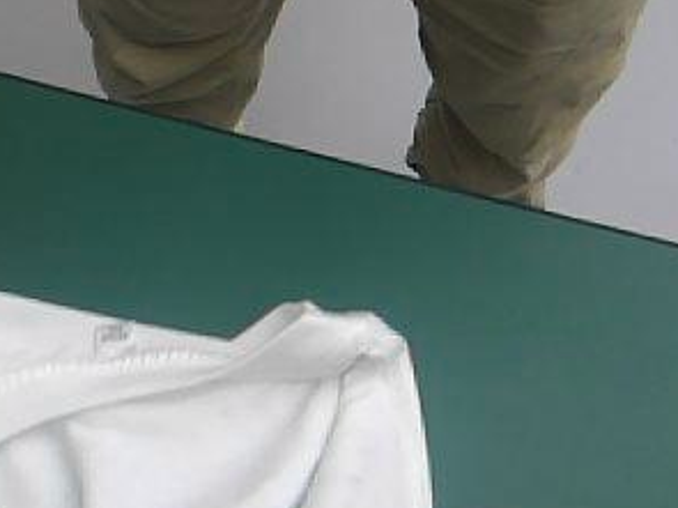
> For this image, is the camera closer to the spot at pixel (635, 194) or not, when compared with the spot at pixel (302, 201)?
Nope
